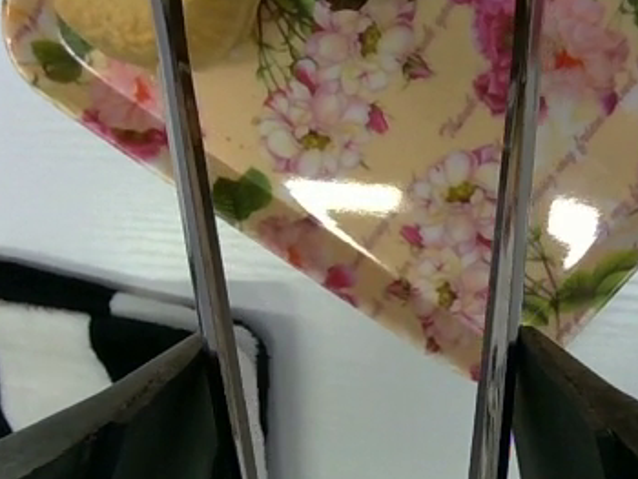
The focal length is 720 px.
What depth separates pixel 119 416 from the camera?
9.7 cm

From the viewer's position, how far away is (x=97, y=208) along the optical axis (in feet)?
0.914

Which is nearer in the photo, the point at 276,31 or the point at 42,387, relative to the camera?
the point at 276,31

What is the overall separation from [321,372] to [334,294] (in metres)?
0.049

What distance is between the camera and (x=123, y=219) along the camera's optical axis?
277 millimetres

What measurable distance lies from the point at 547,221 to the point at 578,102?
0.039 meters

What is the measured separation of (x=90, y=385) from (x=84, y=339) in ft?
0.092

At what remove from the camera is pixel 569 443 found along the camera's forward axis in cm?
9.0

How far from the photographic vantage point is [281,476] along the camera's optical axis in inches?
12.05

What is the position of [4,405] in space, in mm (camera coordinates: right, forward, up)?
(-136, 325, -72)

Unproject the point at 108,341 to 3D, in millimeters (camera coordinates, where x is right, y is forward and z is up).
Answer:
(-78, 279, -38)

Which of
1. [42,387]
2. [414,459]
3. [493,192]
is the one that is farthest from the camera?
[42,387]

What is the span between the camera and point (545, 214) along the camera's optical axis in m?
0.223

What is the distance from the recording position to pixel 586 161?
213 millimetres

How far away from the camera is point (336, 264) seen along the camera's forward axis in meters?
0.245

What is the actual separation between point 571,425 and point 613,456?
14 mm

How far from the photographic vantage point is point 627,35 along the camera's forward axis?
0.642 ft

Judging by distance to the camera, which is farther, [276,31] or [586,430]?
[276,31]

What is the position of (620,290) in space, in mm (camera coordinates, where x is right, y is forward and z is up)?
(99, 228, -17)

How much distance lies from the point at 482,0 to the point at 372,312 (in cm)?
10.4

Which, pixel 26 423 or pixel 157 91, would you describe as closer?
pixel 157 91

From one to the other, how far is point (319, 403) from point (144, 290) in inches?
3.19

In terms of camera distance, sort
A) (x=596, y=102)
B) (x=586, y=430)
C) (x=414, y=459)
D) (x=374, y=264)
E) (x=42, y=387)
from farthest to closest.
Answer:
(x=42, y=387) → (x=414, y=459) → (x=374, y=264) → (x=596, y=102) → (x=586, y=430)
